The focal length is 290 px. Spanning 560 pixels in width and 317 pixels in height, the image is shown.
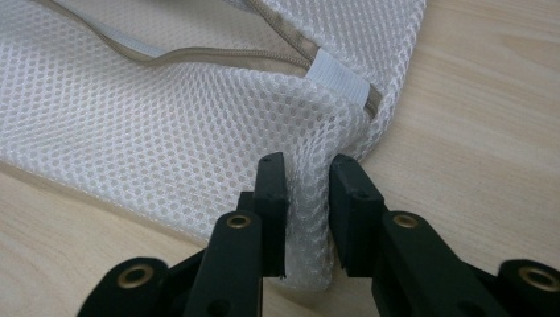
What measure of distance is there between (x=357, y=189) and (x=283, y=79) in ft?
0.154

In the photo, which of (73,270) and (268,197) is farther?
(73,270)

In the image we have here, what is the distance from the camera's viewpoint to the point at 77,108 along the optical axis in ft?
0.410

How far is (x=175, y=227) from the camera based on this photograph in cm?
9.2

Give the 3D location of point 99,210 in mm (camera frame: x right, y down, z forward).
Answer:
(-70, 21, 112)

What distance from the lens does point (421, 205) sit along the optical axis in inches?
4.26

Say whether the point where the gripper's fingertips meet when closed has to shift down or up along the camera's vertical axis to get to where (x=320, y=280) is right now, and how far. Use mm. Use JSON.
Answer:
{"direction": "down", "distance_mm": 29}

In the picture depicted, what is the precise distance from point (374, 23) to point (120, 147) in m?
0.119

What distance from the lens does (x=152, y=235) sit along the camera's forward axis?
9.3cm

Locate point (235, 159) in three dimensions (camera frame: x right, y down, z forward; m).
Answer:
(-0.016, 0.000, 0.102)

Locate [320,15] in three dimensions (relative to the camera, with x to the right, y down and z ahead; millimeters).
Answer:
(18, -62, 124)

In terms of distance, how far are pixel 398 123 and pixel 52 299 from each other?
147 millimetres

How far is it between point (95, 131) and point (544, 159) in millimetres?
181

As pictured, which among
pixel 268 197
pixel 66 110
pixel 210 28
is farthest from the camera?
pixel 210 28

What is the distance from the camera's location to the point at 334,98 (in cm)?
9.5

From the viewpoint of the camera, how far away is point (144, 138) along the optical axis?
114mm

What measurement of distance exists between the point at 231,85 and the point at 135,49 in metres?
0.064

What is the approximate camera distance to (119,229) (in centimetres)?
11.2

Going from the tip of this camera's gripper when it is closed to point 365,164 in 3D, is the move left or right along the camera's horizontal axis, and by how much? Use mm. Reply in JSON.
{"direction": "right", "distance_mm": 22}

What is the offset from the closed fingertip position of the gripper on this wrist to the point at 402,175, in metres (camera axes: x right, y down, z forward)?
(0.040, 0.000, 0.001)

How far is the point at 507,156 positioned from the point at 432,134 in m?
0.030

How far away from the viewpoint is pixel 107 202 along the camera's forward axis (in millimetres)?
101

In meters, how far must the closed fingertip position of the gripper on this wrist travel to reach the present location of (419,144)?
0.050

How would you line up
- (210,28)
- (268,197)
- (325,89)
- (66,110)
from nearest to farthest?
1. (268,197)
2. (325,89)
3. (66,110)
4. (210,28)

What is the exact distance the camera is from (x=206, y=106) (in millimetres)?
114

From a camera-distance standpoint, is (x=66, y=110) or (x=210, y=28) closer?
(x=66, y=110)
